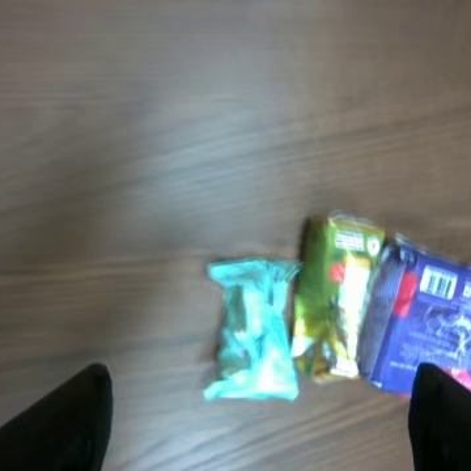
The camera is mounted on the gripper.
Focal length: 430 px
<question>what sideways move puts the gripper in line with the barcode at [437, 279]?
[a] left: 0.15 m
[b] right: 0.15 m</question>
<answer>b</answer>
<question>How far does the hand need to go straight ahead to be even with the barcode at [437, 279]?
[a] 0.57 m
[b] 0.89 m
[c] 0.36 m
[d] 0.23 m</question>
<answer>d</answer>
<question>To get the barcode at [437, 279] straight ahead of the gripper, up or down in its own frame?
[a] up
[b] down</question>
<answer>b</answer>
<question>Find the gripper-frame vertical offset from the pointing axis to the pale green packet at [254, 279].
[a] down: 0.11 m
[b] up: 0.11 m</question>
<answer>a</answer>
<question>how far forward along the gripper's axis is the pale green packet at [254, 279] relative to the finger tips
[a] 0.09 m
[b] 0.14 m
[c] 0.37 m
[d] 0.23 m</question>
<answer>d</answer>
